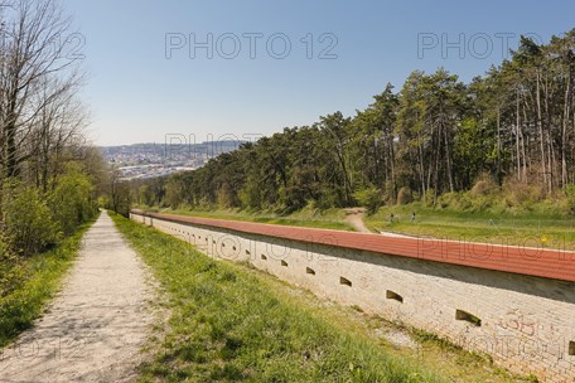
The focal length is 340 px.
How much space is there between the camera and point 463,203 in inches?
1173

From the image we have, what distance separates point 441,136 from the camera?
40361 mm

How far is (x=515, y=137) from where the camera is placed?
41103 mm

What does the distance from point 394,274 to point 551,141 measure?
1231 inches

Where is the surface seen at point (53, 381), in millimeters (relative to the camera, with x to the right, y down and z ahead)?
(-3211, 2602, 4764)

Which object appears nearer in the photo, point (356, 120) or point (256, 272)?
point (256, 272)

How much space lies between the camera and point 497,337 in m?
6.89

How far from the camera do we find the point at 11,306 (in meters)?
7.47

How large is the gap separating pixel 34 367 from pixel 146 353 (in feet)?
5.11

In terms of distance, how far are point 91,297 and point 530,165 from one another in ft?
127

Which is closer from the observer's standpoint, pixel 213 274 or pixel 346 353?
pixel 346 353

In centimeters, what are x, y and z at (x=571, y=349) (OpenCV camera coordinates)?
(479, 266, 579)

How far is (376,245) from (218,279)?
4.79 m

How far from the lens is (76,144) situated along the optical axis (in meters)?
25.5

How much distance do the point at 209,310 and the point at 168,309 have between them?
3.91ft

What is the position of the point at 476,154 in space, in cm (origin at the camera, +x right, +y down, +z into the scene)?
(2304, -458, 4125)

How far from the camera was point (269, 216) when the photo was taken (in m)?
50.5

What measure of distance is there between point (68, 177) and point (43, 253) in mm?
11430

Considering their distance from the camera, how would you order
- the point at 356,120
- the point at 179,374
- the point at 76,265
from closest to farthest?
1. the point at 179,374
2. the point at 76,265
3. the point at 356,120

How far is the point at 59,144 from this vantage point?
21762 millimetres

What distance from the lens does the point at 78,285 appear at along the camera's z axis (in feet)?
33.8

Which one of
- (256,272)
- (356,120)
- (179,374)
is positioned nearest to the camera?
(179,374)

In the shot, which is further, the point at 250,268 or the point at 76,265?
the point at 250,268
